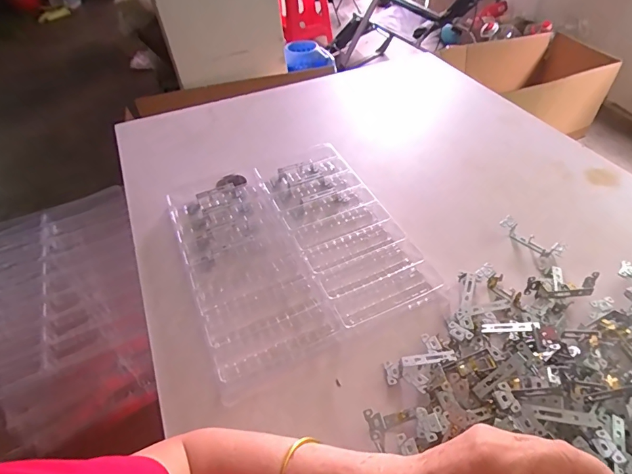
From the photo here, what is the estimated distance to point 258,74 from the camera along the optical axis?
2.192m

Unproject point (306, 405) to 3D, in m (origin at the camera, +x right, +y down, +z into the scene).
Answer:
(-0.010, 0.208, 0.499)

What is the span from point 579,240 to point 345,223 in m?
0.399

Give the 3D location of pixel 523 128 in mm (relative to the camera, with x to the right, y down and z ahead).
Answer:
(479, -251, 894)

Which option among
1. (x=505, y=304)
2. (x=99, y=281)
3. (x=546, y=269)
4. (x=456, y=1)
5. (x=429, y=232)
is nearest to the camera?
(x=505, y=304)

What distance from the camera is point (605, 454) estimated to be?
375mm

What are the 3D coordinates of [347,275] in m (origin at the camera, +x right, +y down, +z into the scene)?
(0.052, 0.061, 0.634)

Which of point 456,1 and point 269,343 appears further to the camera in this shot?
point 456,1

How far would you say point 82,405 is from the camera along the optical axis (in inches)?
27.00

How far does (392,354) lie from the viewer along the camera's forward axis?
0.528m

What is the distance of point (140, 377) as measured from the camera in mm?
741

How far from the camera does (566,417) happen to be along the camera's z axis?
39.7cm

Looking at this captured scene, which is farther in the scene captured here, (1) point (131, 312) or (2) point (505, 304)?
(1) point (131, 312)

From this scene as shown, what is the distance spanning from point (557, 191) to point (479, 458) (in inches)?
25.44

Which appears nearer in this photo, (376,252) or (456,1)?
(376,252)

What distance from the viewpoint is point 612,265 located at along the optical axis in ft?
2.005

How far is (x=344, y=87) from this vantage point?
1.111 m

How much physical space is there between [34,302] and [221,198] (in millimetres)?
370

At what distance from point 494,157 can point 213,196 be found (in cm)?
59.6

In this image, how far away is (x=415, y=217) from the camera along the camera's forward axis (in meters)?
0.740

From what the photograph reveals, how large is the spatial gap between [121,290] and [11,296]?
0.211m

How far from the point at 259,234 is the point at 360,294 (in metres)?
0.224

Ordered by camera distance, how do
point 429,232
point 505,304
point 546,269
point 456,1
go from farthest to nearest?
1. point 456,1
2. point 429,232
3. point 546,269
4. point 505,304
